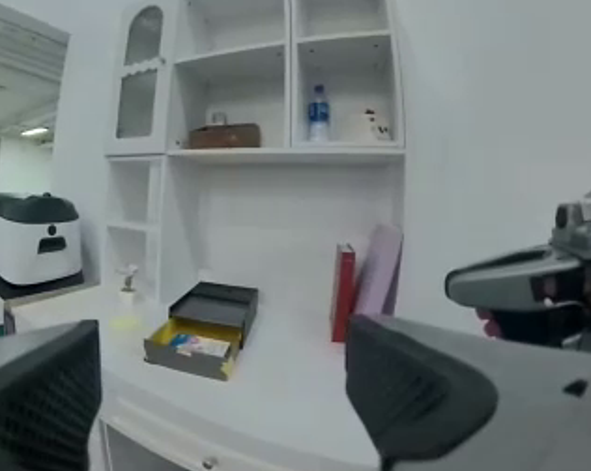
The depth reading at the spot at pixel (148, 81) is 78.7 centimeters.
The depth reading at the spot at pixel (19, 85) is 198.2 centimeters.
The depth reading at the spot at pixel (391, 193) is 93.7 centimeters.
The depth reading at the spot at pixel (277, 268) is 104.2 centimeters.
